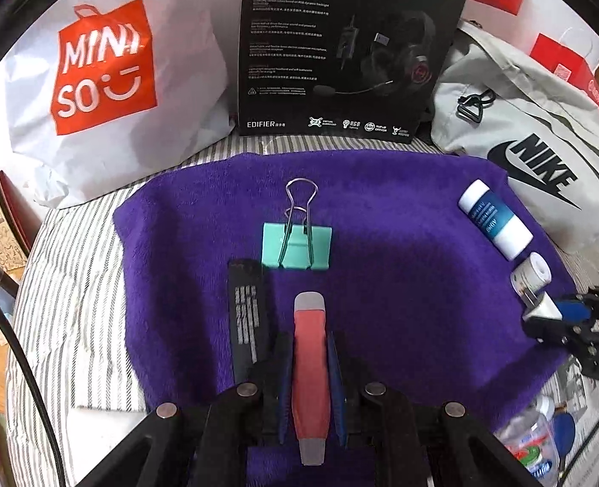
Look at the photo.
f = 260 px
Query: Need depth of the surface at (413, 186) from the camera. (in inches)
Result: 8 in
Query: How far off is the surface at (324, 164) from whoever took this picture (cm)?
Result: 19 cm
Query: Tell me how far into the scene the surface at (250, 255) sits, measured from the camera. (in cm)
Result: 16 cm
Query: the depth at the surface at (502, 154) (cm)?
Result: 23 cm
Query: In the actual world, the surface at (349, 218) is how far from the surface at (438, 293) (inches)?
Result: 3 in
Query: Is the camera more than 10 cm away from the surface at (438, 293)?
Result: yes
